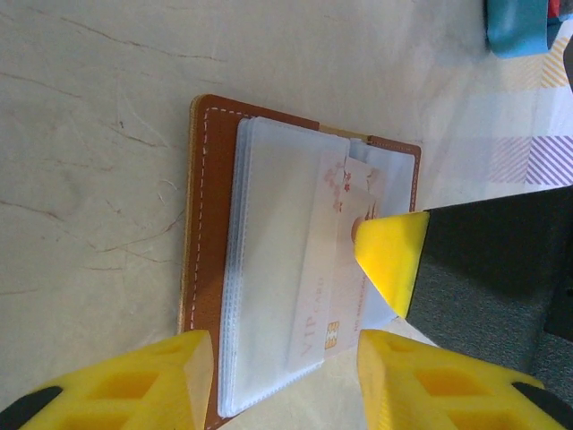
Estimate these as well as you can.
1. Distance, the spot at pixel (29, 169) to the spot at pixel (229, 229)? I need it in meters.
0.050 meters.
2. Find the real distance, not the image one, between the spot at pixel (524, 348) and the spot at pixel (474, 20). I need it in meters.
0.286 meters.
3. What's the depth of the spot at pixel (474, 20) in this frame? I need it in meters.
0.282 meters.
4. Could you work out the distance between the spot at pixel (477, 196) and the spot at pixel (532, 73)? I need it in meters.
0.307 meters.
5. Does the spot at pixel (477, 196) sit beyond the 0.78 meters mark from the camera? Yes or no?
No.
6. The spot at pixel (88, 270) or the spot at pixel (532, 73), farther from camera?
The spot at pixel (532, 73).
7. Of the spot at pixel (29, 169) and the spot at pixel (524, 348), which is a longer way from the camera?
The spot at pixel (524, 348).
